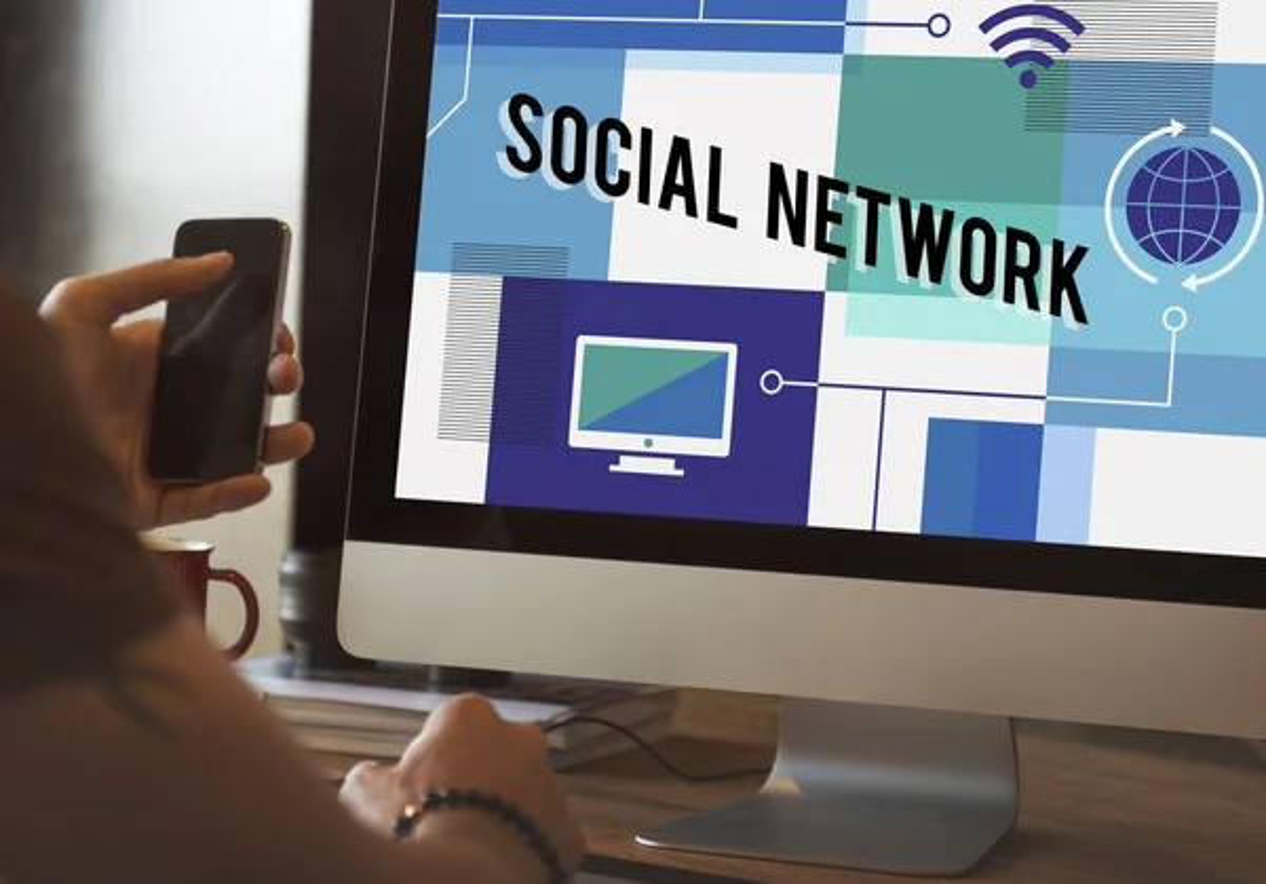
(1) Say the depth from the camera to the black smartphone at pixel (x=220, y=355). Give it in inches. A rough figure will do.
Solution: about 50 inches
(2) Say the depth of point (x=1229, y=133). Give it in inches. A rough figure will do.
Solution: about 46 inches
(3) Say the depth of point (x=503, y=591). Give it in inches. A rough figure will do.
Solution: about 49 inches
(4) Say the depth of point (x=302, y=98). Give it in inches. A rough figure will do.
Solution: about 71 inches
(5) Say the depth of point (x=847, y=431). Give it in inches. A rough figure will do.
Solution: about 47 inches
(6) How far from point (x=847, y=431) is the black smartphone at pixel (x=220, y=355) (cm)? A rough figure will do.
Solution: about 31 centimetres
